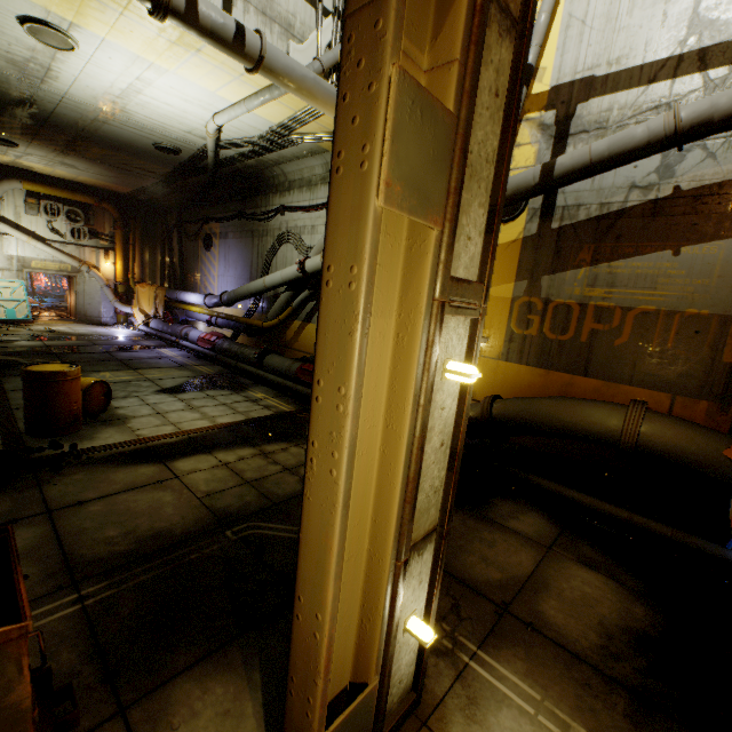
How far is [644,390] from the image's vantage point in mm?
6492

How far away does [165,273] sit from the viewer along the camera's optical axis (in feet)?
68.9

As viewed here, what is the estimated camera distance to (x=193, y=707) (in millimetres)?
2600

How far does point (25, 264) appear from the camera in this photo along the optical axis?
59.1 feet

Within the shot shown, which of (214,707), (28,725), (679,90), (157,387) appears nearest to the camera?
(28,725)

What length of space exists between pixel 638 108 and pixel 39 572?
10.6 metres

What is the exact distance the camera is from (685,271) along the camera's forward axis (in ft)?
19.8

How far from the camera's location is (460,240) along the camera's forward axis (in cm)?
199

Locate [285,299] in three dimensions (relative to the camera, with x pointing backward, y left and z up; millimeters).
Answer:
(-12297, 2709, 2248)

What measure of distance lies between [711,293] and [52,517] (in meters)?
9.86

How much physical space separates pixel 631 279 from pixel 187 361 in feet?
43.7

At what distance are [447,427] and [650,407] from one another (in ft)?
20.0

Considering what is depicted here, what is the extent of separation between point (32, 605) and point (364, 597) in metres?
3.23

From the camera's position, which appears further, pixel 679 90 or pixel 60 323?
pixel 60 323

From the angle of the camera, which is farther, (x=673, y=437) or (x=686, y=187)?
(x=686, y=187)

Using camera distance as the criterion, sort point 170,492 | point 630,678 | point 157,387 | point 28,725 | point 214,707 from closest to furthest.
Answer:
1. point 28,725
2. point 214,707
3. point 630,678
4. point 170,492
5. point 157,387

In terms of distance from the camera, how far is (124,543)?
409 cm

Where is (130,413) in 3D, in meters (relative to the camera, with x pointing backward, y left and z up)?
(-7.91, 5.08, -1.03)

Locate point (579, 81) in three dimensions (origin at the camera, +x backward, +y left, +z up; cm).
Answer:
(-688, -401, 534)

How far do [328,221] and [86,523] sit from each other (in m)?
4.92

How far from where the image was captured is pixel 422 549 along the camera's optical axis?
2.42 metres

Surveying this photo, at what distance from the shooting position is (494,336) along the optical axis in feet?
27.1

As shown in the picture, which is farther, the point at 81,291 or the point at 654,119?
the point at 81,291
